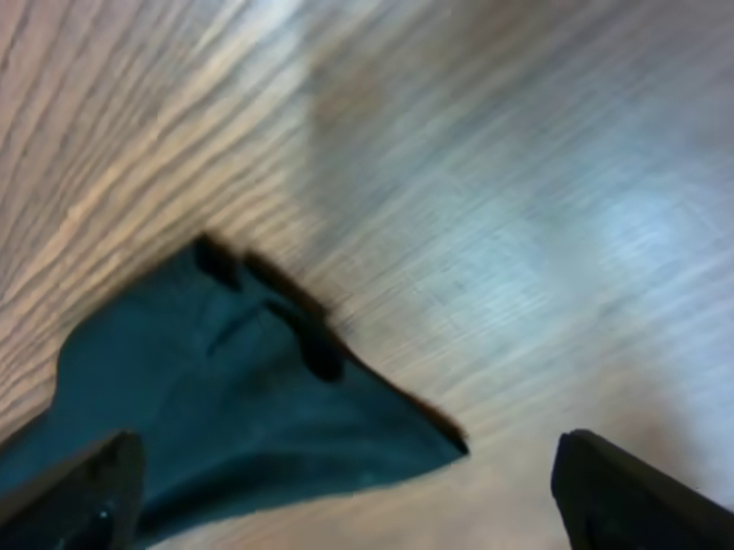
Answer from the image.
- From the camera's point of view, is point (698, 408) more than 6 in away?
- Yes.
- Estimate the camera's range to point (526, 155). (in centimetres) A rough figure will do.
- Around 16 cm.
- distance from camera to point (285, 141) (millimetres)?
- Around 168 mm.
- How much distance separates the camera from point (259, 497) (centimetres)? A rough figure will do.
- Around 29 cm.
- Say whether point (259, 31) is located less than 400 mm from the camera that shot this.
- Yes.
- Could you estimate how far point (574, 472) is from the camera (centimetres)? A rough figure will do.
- Around 9 cm.
